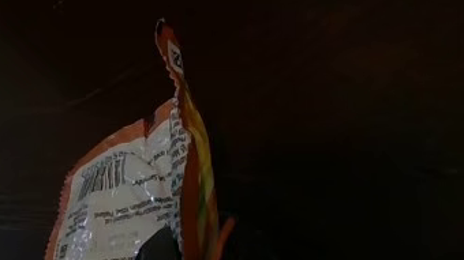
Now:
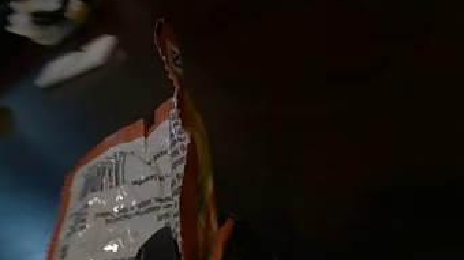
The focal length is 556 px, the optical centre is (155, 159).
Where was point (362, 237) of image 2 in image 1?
hidden
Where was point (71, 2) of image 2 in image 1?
out of view
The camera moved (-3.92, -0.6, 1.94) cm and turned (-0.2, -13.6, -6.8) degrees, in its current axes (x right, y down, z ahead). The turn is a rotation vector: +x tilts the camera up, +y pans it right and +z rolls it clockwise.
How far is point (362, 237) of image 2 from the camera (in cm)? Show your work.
Match in image 1: hidden, so can't triangulate
Depth by eye ~ 16.3 cm
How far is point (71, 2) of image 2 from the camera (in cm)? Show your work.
Match in image 1: out of view, so can't triangulate
Depth by eye ~ 50.0 cm
